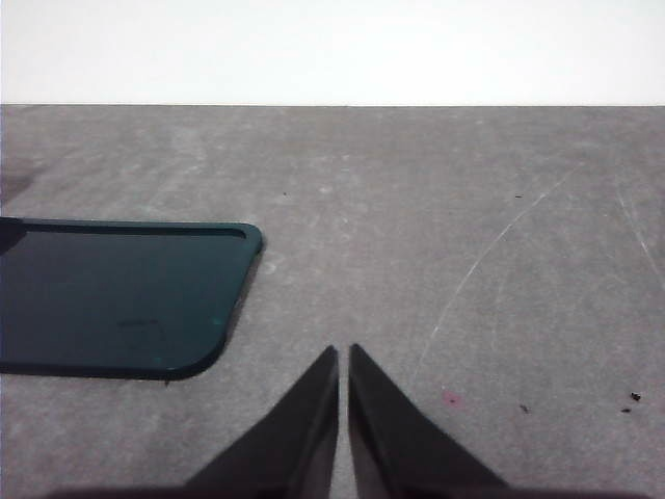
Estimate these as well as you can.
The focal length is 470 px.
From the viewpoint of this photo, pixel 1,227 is 408 millimeters away.
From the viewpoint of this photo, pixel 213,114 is 667 millimeters away.
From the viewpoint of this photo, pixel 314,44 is 645 millimeters away.
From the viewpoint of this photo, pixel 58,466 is 224 millimeters away.
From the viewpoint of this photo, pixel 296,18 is 629 millimeters away.
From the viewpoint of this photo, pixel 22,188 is 476 millimeters away.
